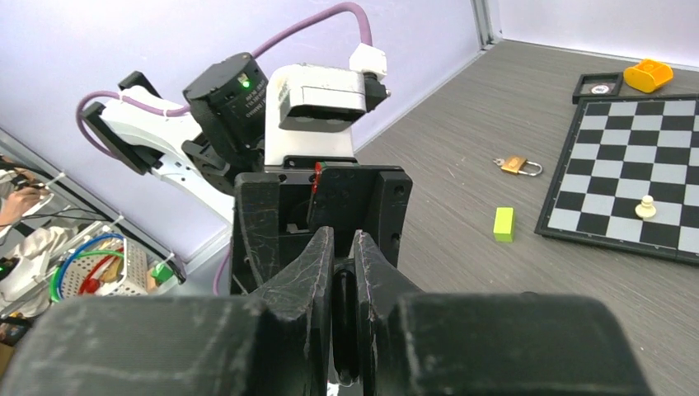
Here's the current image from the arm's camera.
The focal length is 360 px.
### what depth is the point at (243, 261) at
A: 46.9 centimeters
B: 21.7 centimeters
B

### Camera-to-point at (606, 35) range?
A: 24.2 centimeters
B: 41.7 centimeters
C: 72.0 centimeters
C

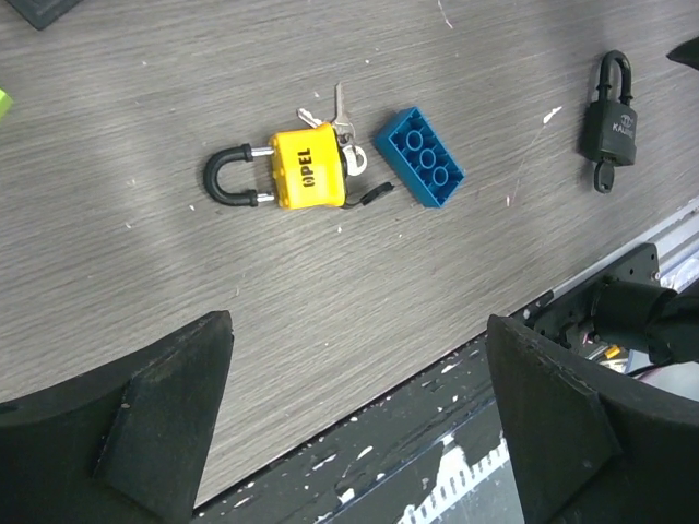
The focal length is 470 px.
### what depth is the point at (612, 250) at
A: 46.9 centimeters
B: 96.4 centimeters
A

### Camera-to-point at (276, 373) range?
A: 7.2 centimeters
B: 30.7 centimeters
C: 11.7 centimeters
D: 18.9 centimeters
B

